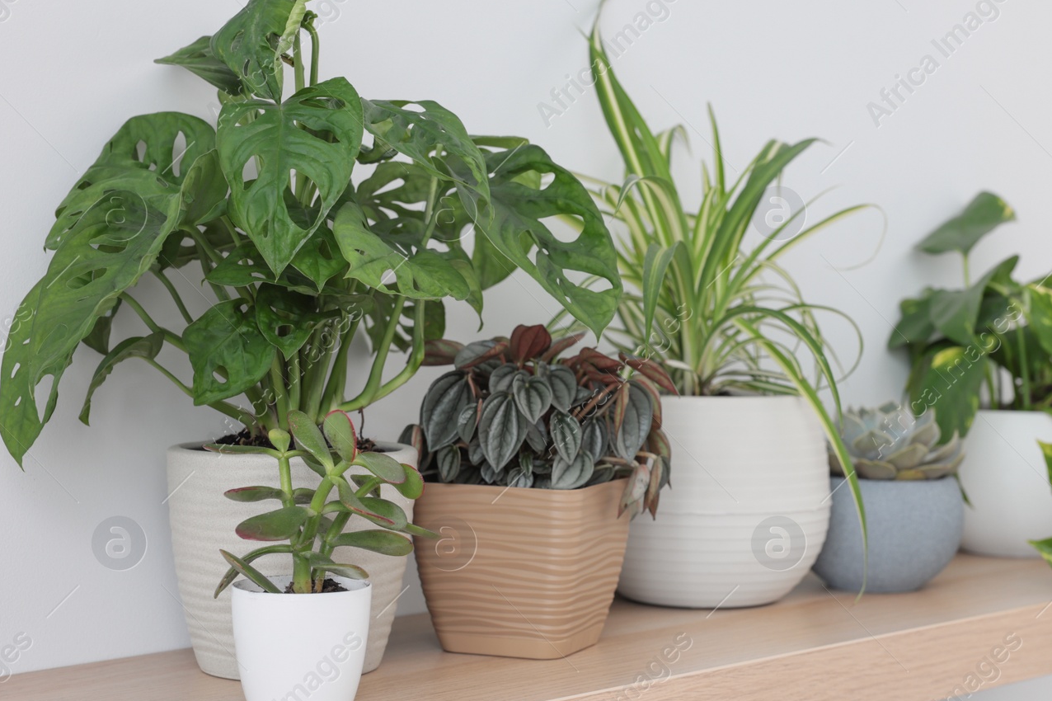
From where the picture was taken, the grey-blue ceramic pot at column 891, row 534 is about 1.23 m away.
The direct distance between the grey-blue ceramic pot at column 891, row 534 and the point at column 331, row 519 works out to 0.49 m.
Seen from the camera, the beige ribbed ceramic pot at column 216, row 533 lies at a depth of 0.92 m.
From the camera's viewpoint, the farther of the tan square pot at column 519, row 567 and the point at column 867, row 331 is the point at column 867, row 331.
